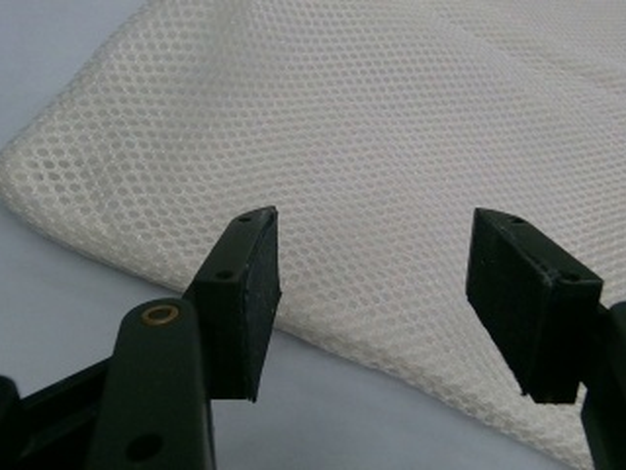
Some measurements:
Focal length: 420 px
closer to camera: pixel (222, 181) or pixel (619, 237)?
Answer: Pixel (222, 181).
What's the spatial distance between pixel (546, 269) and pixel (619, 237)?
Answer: ~154 mm.
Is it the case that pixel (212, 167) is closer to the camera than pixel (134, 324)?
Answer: No.
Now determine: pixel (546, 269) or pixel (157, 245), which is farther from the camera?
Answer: Pixel (157, 245).
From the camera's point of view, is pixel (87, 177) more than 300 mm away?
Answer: No.
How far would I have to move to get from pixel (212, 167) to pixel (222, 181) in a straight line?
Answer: ~7 mm.
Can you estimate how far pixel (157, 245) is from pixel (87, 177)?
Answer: ~36 mm.
